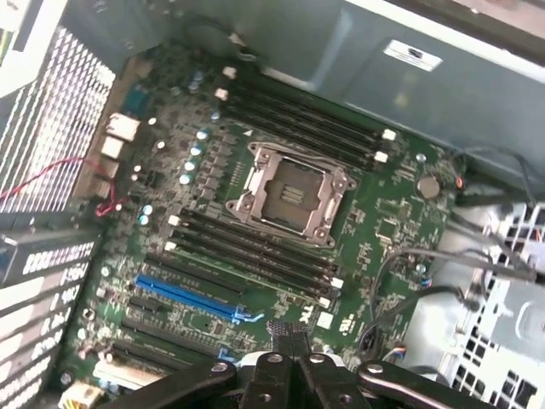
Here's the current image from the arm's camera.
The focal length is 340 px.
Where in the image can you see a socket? (x=291, y=192)
